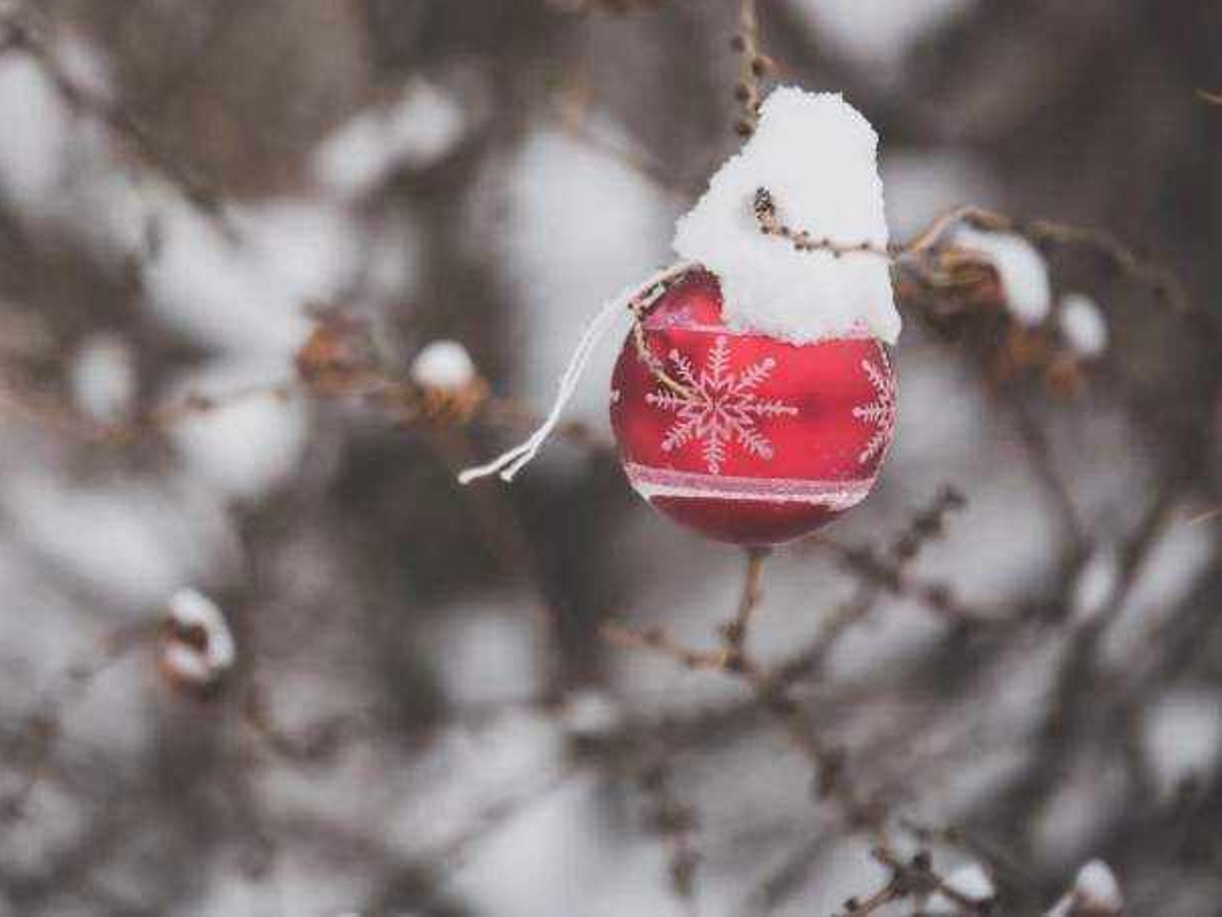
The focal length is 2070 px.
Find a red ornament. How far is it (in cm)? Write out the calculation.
Position in the image: (748, 421)
Edge pixels: (613, 382), (883, 459)
Size in pixels = √((883 − 613)² + (459 − 382)²) = 281 px
Actual size ≈ 5.6 cm
Depth = focal length × actual size ÷ size in pixels = 2070 × 5.6 ÷ 281 = 41.3 cm
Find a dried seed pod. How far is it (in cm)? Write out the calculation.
Position in the image: (194, 645)
Edge pixels: (192, 588), (196, 695)
Size in pixels = √((196 − 192)² + (695 − 588)²) = 107 px
Actual size ≈ 2.8 cm
Depth = focal length × actual size ÷ size in pixels = 2070 × 2.8 ÷ 107 = 54.2 cm
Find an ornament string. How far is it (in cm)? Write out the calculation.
Position in the image: (570, 378)
Edge pixels: (467, 483), (691, 263)
Size in pixels = √((691 − 467)² + (483 − 263)²) = 314 px
Actual size ≈ 6.4 cm
Depth = focal length × actual size ÷ size in pixels = 2070 × 6.4 ÷ 314 = 42.2 cm
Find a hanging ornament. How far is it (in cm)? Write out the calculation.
Position in the image: (758, 338)
Edge pixels: (693, 528), (843, 99)
Size in pixels = √((843 − 693)² + (528 − 99)²) = 454 px
Actual size ≈ 9.0 cm
Depth = focal length × actual size ÷ size in pixels = 2070 × 9.0 ÷ 454 = 41.0 cm
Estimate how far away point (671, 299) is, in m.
0.422
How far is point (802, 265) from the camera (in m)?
0.407
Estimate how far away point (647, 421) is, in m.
0.417
